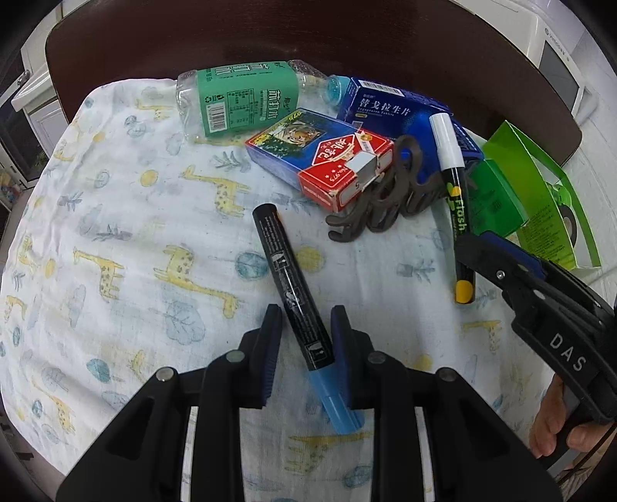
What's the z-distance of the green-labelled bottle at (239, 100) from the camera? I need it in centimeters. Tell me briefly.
Relative to the camera, the green-labelled bottle at (239, 100) sits at a depth of 14.3 cm.

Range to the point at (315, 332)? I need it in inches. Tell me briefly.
The point at (315, 332) is at a depth of 4.5 in.

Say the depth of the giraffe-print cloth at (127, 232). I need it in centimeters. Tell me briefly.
From where the picture was taken, the giraffe-print cloth at (127, 232) is about 12.7 cm away.

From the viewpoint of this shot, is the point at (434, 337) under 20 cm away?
yes

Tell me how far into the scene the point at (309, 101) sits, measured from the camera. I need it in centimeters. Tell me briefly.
From the lens, the point at (309, 101) is about 18.1 cm away.

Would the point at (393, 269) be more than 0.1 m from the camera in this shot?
yes

